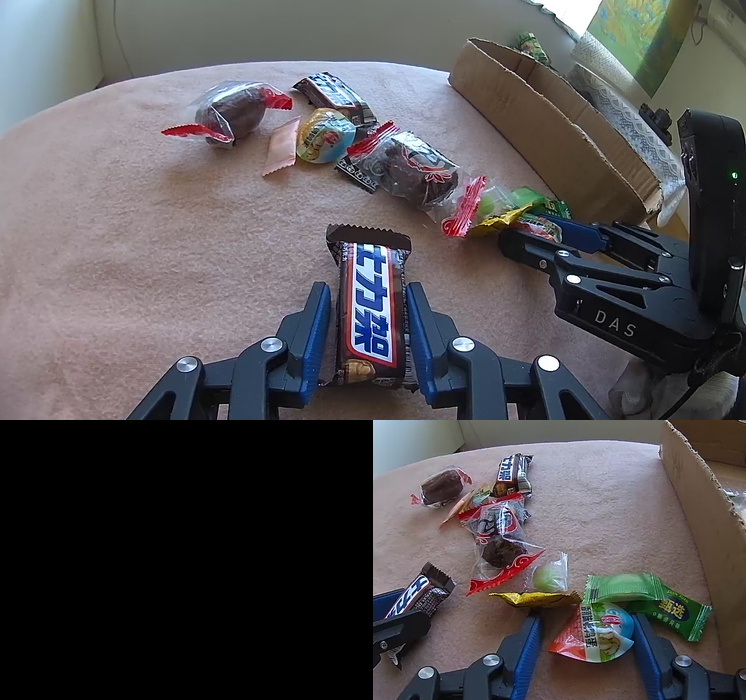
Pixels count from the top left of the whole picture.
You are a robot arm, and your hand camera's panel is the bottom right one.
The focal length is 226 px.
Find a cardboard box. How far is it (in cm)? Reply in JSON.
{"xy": [704, 505], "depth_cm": 11.8}
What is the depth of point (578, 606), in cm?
11.2
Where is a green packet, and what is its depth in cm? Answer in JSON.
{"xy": [647, 604], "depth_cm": 11.9}
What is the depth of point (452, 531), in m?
0.179
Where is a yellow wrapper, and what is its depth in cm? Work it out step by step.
Location: (535, 599)
Endpoints: (503, 600), (581, 599)
Size in pixels = √((581 − 503)² + (600 − 599)²) = 78 px
True size ≈ 4.2 cm
Depth = focal length × true size ÷ size in pixels = 226 × 4.2 ÷ 78 = 12.2 cm
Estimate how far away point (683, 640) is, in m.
0.111
